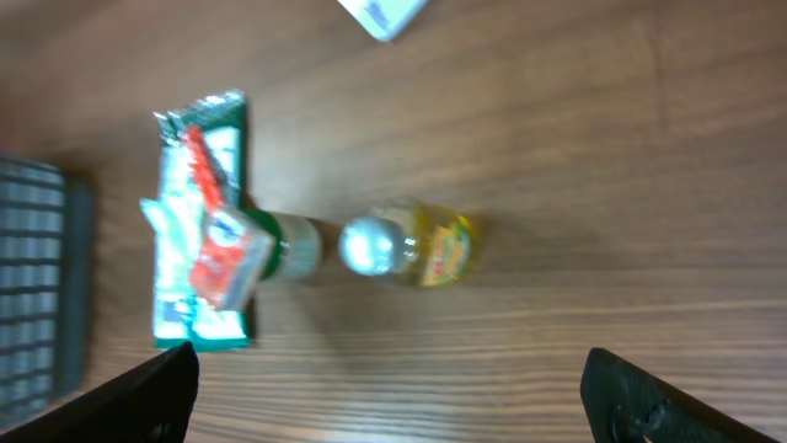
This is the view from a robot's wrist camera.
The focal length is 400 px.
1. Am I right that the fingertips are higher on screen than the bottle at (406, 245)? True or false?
False.
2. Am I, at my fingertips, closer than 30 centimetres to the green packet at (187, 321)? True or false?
False.
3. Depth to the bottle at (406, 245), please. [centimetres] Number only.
21.7
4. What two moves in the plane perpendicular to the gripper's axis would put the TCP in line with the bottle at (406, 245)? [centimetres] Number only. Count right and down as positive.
(0.9, 3.1)
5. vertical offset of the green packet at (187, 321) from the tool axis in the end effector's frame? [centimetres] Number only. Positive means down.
22.6
